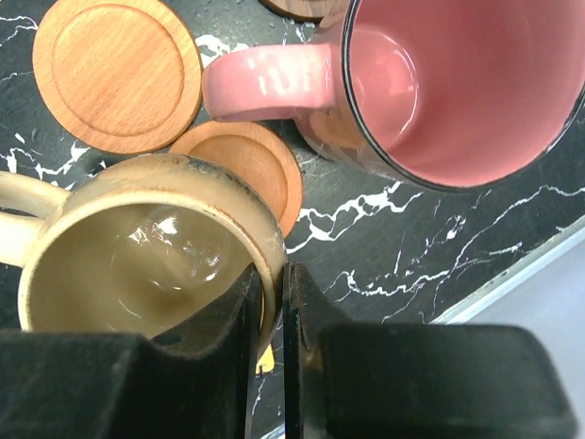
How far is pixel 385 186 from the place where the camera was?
0.252 m

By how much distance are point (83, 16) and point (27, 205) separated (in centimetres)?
11.4

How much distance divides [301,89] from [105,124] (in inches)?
5.75

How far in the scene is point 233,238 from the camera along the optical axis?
176mm

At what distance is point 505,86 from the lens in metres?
0.147

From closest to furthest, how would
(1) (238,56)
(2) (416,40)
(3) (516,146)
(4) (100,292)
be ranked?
1. (1) (238,56)
2. (3) (516,146)
3. (4) (100,292)
4. (2) (416,40)

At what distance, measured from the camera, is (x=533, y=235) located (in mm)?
279

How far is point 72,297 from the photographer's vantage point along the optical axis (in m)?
0.142

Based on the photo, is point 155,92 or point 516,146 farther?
point 155,92

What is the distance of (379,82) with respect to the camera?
229 millimetres

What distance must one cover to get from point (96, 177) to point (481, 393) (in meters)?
0.136

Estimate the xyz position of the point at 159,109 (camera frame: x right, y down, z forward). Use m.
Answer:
(-0.076, -0.063, 0.213)

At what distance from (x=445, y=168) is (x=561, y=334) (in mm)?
221

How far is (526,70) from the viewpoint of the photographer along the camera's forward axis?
0.453 feet

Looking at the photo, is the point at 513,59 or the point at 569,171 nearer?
the point at 513,59

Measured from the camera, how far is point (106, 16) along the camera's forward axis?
0.199m

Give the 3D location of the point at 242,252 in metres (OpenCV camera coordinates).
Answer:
(-0.024, 0.015, 0.173)

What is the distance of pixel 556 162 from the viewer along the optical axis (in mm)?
269

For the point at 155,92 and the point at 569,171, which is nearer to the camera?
the point at 155,92

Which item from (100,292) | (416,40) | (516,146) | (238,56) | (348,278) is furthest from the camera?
(348,278)

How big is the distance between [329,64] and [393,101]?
13.0 cm

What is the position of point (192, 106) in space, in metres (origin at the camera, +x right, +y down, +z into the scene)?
(-0.058, -0.066, 0.215)
